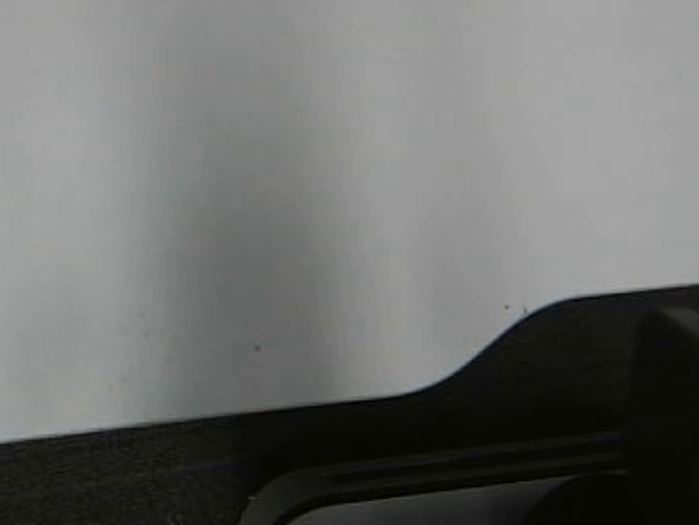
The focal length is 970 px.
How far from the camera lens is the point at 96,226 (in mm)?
284

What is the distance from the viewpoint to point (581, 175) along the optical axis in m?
0.32

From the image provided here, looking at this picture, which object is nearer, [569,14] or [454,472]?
[569,14]

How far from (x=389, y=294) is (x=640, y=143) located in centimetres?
9.4

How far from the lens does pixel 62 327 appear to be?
281 mm

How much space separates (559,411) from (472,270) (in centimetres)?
75.2

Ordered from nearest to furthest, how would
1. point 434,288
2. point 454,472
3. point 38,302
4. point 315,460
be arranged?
1. point 38,302
2. point 434,288
3. point 454,472
4. point 315,460

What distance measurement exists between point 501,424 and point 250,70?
775 millimetres

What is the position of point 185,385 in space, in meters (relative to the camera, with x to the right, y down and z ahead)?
(-0.049, 0.036, 0.288)

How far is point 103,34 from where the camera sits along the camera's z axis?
0.940 ft

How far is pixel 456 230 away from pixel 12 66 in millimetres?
144

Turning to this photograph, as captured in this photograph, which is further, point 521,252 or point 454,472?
point 454,472

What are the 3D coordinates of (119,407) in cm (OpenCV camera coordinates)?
(-6.7, 4.2, 28.5)

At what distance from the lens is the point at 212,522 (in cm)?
97.1

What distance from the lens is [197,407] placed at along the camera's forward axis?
0.29m

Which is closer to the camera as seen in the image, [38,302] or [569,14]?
[38,302]

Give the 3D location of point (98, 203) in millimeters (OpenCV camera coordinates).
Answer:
(-75, -17, 285)

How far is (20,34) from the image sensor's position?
28.1 centimetres

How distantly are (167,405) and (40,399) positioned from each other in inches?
1.45

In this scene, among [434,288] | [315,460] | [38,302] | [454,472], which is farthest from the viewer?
[315,460]

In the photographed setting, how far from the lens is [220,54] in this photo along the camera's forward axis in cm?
29.3

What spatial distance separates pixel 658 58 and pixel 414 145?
8.4cm

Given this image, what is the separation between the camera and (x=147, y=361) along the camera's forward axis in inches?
11.27
